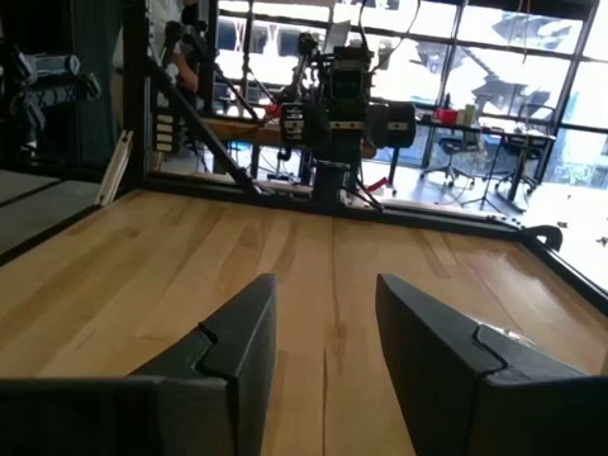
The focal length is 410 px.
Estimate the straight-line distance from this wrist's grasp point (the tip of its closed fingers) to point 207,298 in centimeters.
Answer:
35.7

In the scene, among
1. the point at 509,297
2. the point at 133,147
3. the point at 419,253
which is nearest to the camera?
the point at 509,297

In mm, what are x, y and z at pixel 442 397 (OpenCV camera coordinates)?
(24, 30, 73)

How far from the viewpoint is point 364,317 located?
451 millimetres

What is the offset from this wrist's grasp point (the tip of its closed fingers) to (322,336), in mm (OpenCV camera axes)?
(10, 89, 298)

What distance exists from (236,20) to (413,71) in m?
1.83

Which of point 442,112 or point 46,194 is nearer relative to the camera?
point 46,194

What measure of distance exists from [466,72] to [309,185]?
399.5 centimetres

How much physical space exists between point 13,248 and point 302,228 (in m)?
0.40

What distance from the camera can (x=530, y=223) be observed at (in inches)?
31.21

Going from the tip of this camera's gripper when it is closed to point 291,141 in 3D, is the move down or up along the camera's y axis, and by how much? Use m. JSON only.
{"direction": "up", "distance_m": 0.140}

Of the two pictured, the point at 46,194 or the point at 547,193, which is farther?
the point at 547,193

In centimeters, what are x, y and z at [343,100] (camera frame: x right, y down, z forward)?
(5.4, -17.4, 56.5)

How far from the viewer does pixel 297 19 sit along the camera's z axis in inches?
150.16

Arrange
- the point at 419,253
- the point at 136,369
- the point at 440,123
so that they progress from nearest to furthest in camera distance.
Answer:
the point at 136,369
the point at 419,253
the point at 440,123

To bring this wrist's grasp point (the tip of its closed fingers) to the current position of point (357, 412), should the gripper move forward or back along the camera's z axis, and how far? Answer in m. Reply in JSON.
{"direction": "forward", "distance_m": 0.211}

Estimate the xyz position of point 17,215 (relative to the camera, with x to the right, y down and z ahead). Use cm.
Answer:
(-41.2, -1.7, 57.9)

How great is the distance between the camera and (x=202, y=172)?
0.86 metres

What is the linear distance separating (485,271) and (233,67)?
147.77 inches

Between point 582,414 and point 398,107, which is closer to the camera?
point 582,414

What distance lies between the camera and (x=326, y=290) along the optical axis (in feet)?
1.62

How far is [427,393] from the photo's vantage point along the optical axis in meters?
0.08

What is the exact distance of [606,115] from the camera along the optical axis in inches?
162.44

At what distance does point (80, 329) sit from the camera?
0.36 metres

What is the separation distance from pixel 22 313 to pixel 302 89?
0.45 meters

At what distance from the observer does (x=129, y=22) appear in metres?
0.67

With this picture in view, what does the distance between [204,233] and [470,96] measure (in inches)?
166.90
